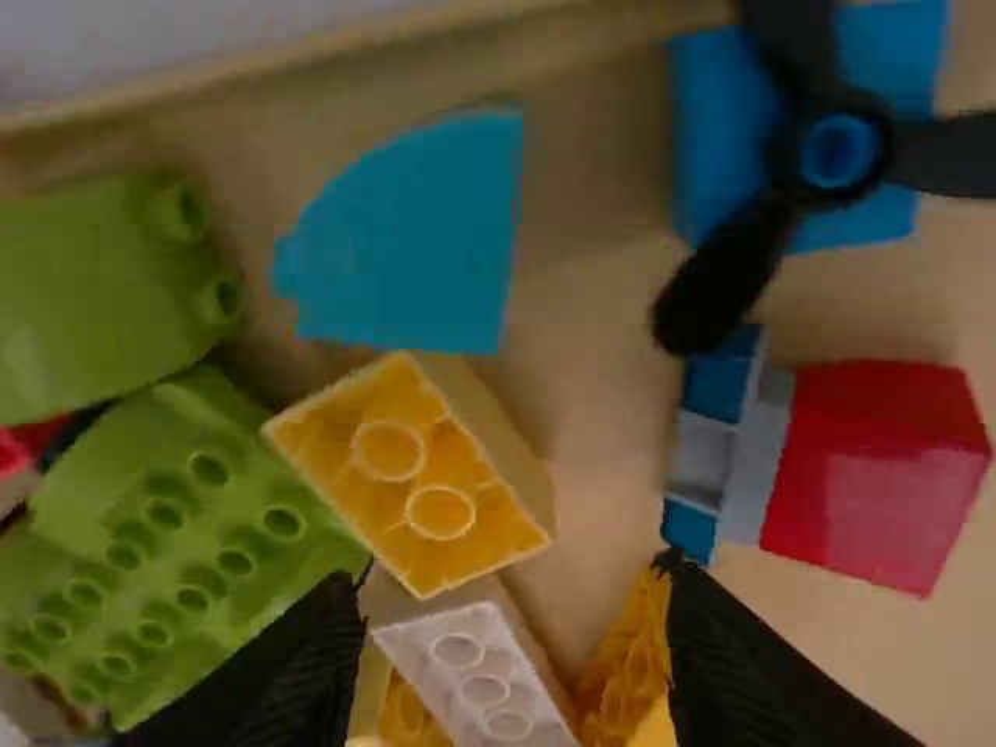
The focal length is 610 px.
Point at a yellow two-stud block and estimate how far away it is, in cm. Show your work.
Location: (439, 486)
Endpoints: (348, 526), (501, 414)
Size in the image = √((501 − 348)² + (526 − 414)²) = 190 px
Real size ≈ 3.6 cm
Depth = focal length × real size / size in the image = 610 × 3.6 / 190 = 11.6 cm
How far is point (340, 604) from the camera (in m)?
0.083
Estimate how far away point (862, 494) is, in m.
0.106
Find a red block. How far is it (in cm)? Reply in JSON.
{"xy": [872, 475], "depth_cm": 10.4}
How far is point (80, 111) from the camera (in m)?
0.095
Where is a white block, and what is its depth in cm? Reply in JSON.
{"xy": [475, 662], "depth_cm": 15.0}
